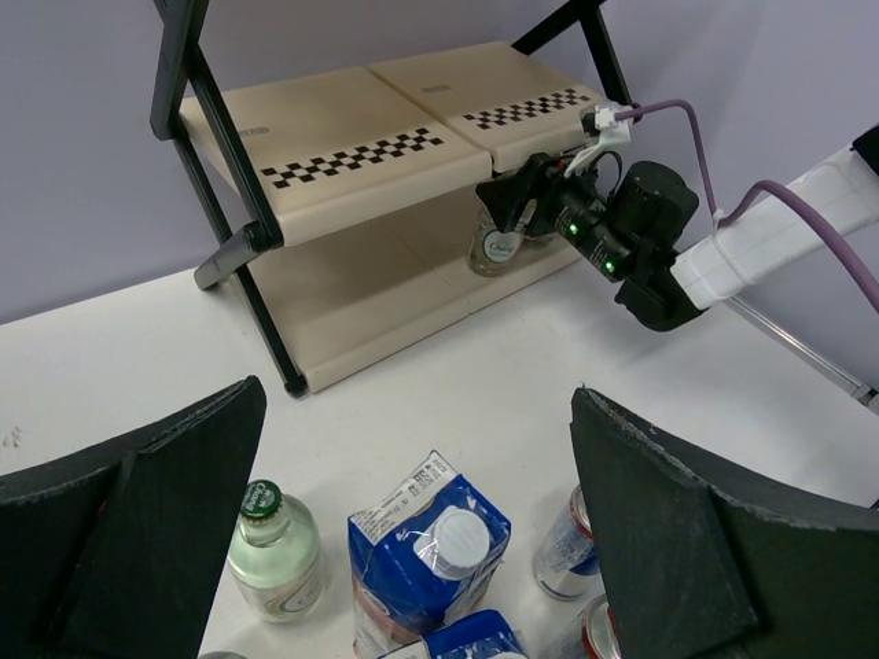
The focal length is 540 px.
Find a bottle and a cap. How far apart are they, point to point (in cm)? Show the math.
Bottle: at (276, 541), depth ≈ 35.1 cm
Cap: at (261, 504), depth ≈ 33.3 cm
Gap across the image ≈ 3.0 cm
Depth gap = 35.1 - 33.3 = 1.8 cm
Total distance = √(gap across the image² + depth gap²) = √(3.0² + 1.8²) = 3.5 cm
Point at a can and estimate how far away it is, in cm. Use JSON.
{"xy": [566, 559], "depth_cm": 42.2}
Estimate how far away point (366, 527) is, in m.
0.270
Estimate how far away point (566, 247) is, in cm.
78.7
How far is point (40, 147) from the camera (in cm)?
53.8
